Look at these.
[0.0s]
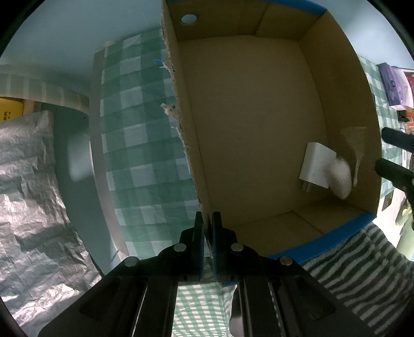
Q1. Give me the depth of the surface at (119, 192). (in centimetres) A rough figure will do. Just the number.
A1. 22

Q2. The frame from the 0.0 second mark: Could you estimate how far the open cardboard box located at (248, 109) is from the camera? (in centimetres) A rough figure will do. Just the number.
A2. 20

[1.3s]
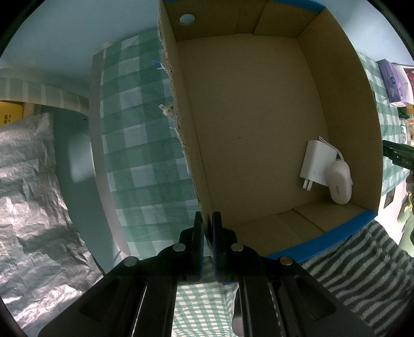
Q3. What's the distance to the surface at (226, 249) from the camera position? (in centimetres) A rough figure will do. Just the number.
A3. 8

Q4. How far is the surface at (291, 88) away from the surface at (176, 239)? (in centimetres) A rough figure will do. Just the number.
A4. 29

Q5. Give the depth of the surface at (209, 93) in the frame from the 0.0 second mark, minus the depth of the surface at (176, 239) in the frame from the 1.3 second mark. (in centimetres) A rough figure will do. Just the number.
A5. -3

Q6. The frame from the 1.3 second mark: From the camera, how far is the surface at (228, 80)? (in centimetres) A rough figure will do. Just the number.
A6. 19

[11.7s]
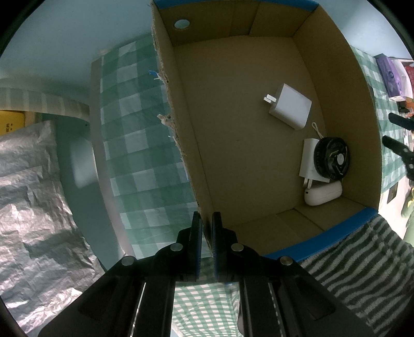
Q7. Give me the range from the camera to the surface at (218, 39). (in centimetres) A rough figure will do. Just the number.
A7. 18

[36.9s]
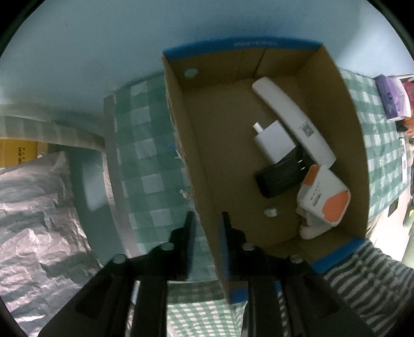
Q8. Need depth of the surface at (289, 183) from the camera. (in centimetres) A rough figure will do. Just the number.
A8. 20

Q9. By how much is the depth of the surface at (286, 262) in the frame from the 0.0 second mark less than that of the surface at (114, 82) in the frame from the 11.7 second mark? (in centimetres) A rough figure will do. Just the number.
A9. 13

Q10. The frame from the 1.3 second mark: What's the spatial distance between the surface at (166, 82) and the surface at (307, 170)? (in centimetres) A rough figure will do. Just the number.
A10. 23

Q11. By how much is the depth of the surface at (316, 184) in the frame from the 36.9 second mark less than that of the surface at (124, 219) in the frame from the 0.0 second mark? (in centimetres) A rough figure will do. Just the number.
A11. 6

